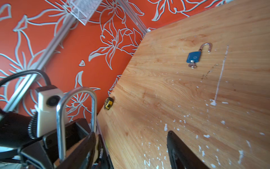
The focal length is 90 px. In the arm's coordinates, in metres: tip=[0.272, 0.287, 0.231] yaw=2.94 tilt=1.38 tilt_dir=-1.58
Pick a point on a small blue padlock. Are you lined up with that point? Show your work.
Small blue padlock: pixel (193, 57)
Spot straight below the gripper: (203, 164)
Error right in the image: about 0.112 m, ignoring height (the point only appears left of the landing spot because of the viewpoint)
Error up in the image: about 0.255 m
Image right, in the arm's axes = (cos(yaw), sin(yaw)) = (cos(2.94), sin(2.94)) = (-0.980, 0.200)
Image up, in the arm's axes = (-sin(yaw), cos(yaw)) = (-0.200, -0.980)
Move = error right * image right + error up * image up = 0.112 * (-0.980, 0.200) + 0.255 * (-0.200, -0.980) = (-0.161, -0.228) m
Target = tip + move = (0.272, 0.287) + (-0.161, -0.228) = (0.111, 0.059) m
Distance to move = sqrt((-0.161)^2 + (-0.228)^2) = 0.279 m
Lined up (within 0.02 m)? 0.279 >= 0.02, so no
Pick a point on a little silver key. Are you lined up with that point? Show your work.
Little silver key: pixel (192, 66)
Spot straight below the gripper: (203, 164)
Error right in the image: about 0.094 m, ignoring height (the point only appears left of the landing spot because of the viewpoint)
Error up in the image: about 0.230 m
Image right, in the arm's axes = (cos(yaw), sin(yaw)) = (cos(2.94), sin(2.94)) = (-0.980, 0.200)
Image up, in the arm's axes = (-sin(yaw), cos(yaw)) = (-0.200, -0.980)
Move = error right * image right + error up * image up = 0.094 * (-0.980, 0.200) + 0.230 * (-0.200, -0.980) = (-0.138, -0.207) m
Target = tip + move = (0.272, 0.287) + (-0.138, -0.207) = (0.134, 0.080) m
Distance to move = sqrt((-0.138)^2 + (-0.207)^2) = 0.249 m
Lined up (within 0.02 m)? 0.249 >= 0.02, so no
